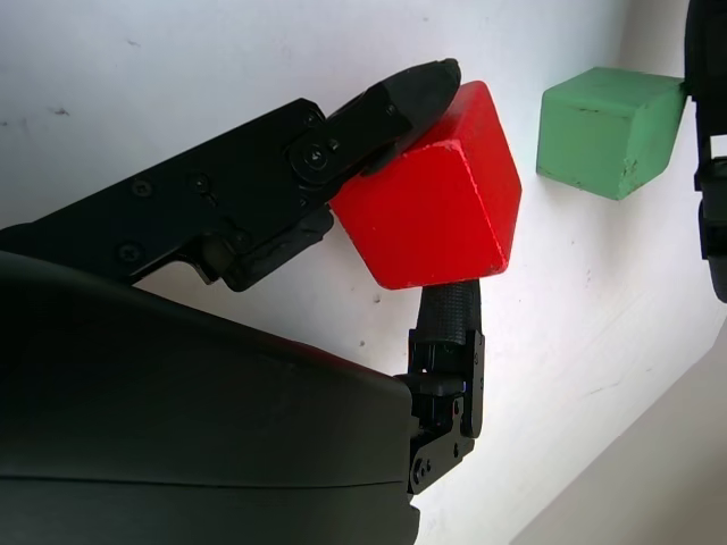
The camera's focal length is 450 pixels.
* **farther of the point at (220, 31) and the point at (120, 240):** the point at (220, 31)
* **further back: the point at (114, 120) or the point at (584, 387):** the point at (584, 387)
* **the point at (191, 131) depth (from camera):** 13.5 cm
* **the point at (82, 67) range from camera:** 11.3 cm
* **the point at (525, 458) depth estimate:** 46.2 cm
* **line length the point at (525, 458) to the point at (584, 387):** 9.9 cm
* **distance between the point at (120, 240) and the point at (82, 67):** 7.4 cm
